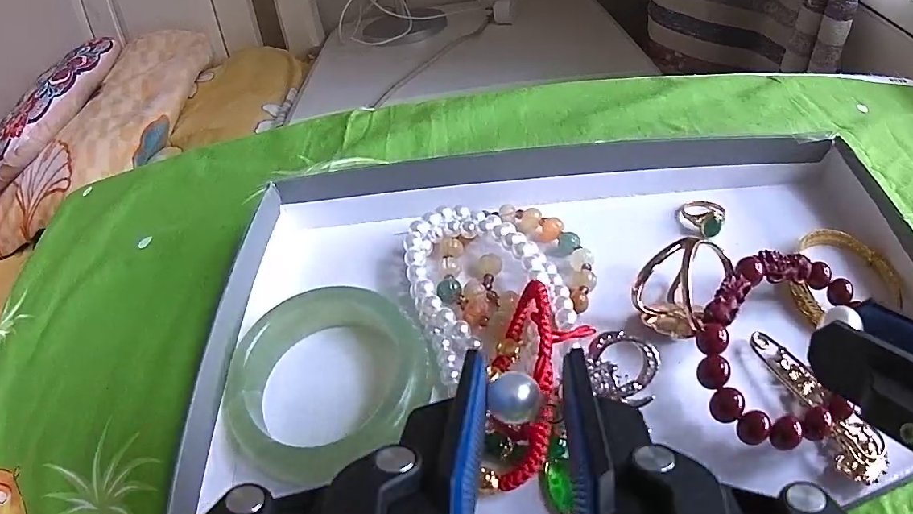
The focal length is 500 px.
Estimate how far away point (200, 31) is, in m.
0.760
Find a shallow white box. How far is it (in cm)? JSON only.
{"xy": [335, 198], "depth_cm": 22.1}
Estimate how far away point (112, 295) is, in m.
0.204
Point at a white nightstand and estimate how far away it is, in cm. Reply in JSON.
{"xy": [480, 53], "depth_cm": 69.1}
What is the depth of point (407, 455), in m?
0.081
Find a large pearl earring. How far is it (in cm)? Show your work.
Position in the image: (514, 397)
Edges: (514, 371), (514, 426)
Apparent size = 426 - 371 = 55 px
Physical size ≈ 1.4 cm
Distance = focal length · physical size / apparent size = 500 · 1.4 / 55 = 12.7 cm
